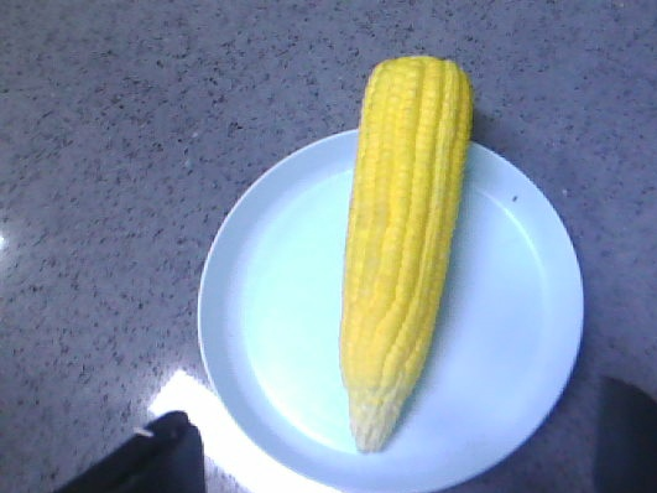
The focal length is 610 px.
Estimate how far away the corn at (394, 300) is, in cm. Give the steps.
True size ≈ 18.4 cm
Opposite edges: (377, 450), (423, 55)
Size in the image = √((423 - 377)² + (450 - 55)²) = 398 px
Distance = focal length × true size / size in the image = 610 × 18.4 / 398 = 28.2 cm
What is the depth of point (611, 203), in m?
0.317
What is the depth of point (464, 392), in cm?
29.4
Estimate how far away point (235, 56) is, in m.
0.359
